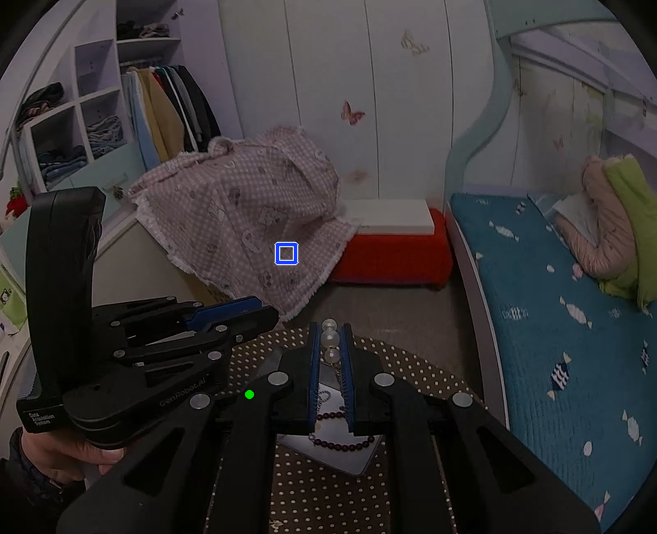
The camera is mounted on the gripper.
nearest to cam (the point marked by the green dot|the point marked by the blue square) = the point marked by the green dot
